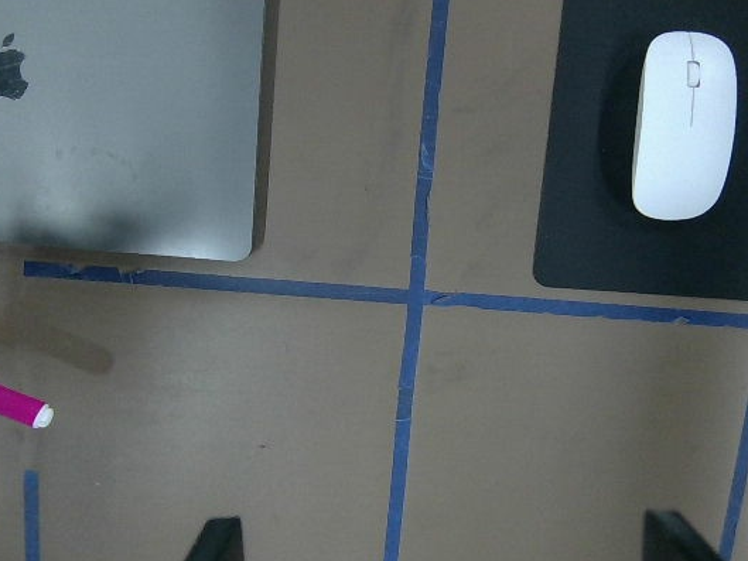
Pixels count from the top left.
Q1. I need the width of the white mouse. [cm] Leave out the unit.
A1. 6.0

Q2. What is the longest dimension of the white mouse (cm)? Leave out the unit.
A2. 11.1

Q3. Please report the distance between the lens and the white mouse. [cm] Leave out the unit.
A3. 38.6

